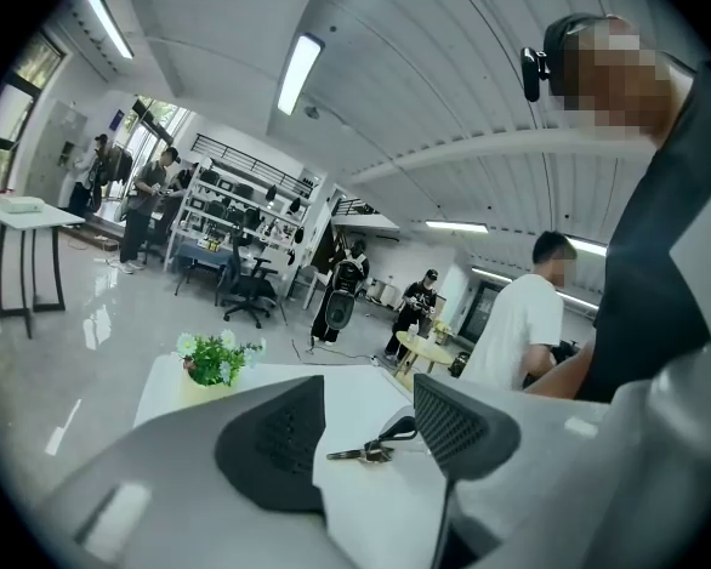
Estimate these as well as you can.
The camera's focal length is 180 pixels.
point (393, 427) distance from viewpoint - 31 cm
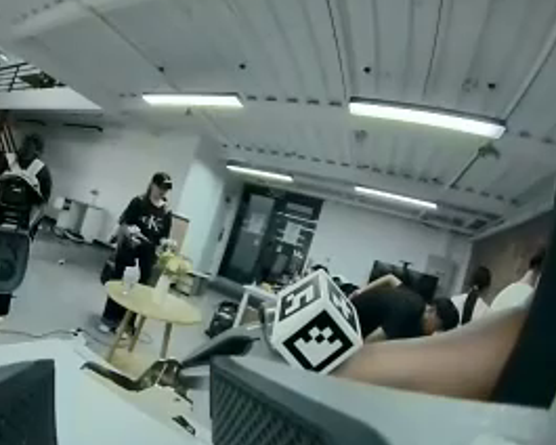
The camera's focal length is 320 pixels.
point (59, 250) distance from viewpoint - 392 cm
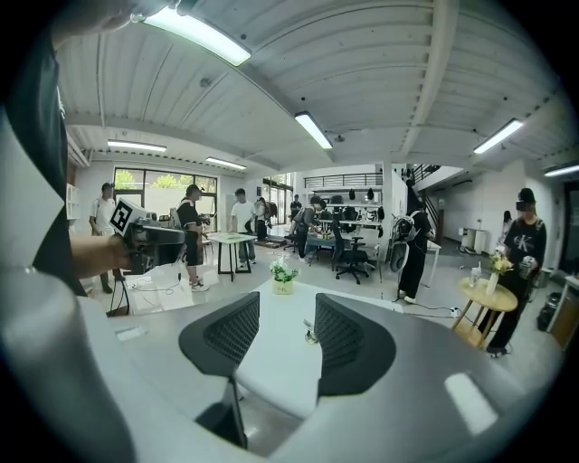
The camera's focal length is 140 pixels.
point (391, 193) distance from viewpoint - 285 cm
